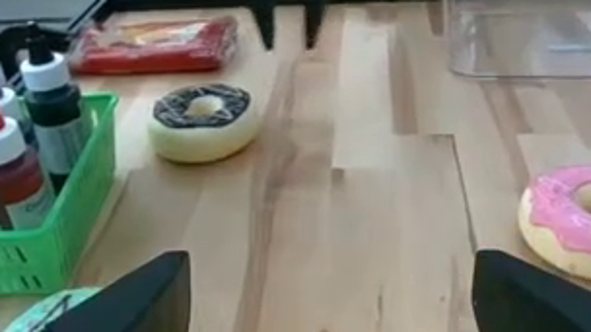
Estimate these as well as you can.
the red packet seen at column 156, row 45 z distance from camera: 59.5 cm
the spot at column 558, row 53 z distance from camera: 51.4 cm
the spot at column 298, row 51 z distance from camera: 60.3 cm
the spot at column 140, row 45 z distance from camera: 59.9 cm
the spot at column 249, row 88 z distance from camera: 54.8 cm
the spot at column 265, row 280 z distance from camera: 35.4 cm
